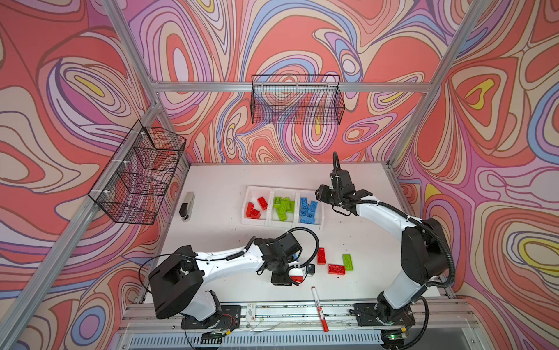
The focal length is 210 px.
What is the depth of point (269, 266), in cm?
59.9
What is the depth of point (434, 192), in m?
0.916
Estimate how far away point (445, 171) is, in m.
0.871
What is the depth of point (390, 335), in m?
0.721
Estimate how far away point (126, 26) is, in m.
0.755
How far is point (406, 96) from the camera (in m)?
0.990
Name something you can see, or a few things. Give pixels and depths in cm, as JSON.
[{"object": "black grey stapler", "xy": [185, 210], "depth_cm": 99.0}]
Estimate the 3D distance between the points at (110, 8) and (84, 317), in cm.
95.4
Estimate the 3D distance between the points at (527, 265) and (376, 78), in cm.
80.7
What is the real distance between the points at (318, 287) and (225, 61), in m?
0.967
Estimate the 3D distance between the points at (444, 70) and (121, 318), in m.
1.532
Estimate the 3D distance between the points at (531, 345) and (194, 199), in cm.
127.0
